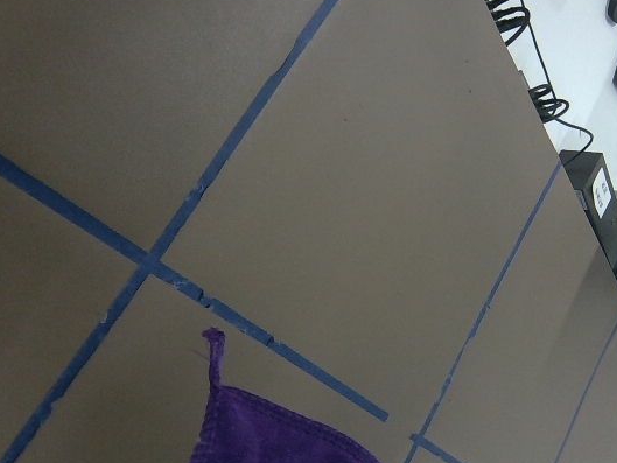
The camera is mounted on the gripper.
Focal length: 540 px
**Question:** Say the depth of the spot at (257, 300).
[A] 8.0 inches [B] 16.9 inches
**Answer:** [B]

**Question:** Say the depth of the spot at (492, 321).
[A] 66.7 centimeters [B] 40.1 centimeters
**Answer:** [A]

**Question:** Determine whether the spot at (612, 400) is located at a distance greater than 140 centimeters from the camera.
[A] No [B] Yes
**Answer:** [A]

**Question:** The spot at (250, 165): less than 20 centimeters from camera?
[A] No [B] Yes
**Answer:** [A]

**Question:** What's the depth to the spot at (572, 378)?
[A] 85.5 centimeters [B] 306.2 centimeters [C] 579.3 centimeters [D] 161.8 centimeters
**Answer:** [A]

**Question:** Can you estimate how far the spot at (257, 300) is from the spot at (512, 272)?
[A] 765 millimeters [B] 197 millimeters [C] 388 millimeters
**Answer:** [C]

